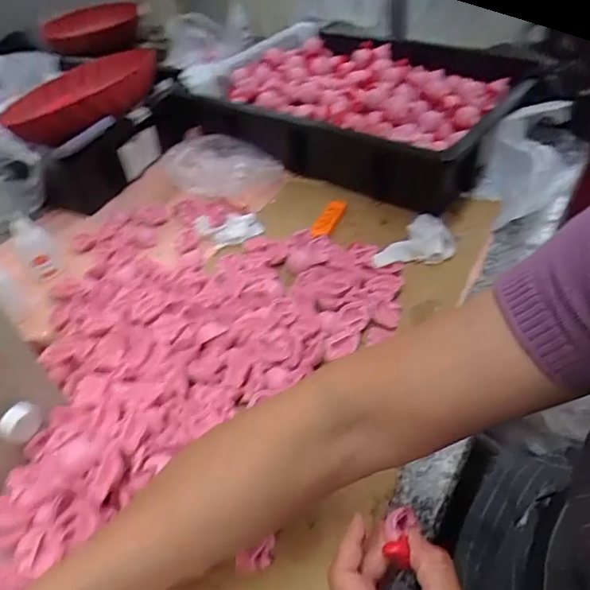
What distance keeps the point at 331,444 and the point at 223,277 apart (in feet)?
1.016

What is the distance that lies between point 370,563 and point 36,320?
1.549 ft

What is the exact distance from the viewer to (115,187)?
0.770 meters

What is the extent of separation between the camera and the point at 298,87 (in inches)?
31.77

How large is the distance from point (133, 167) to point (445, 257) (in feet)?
1.594

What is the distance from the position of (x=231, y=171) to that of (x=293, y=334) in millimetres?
276

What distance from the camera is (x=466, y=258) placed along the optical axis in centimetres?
59.5

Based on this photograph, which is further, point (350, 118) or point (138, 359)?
point (350, 118)

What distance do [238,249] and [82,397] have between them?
25.5cm

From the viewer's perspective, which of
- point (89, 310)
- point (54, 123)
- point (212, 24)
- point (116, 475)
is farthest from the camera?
point (212, 24)

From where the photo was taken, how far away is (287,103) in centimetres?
81.4

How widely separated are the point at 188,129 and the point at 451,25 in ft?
1.488

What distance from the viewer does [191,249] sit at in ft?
2.172

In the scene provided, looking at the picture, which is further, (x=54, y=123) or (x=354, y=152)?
(x=54, y=123)

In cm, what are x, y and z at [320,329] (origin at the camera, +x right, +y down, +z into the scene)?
(2.6, 3.4, 51.6)

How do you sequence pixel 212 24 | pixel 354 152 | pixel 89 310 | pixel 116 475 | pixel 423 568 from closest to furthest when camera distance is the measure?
pixel 423 568 < pixel 116 475 < pixel 89 310 < pixel 354 152 < pixel 212 24

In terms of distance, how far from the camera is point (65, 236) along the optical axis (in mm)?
672

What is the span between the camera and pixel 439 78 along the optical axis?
811 millimetres

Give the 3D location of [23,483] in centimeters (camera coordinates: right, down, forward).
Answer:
(-21.0, 14.6, 40.5)

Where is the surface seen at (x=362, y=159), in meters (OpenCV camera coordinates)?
(0.082, -0.165, 0.638)

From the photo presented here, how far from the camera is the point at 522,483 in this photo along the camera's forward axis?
49.9cm

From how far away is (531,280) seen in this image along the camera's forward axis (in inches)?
10.48
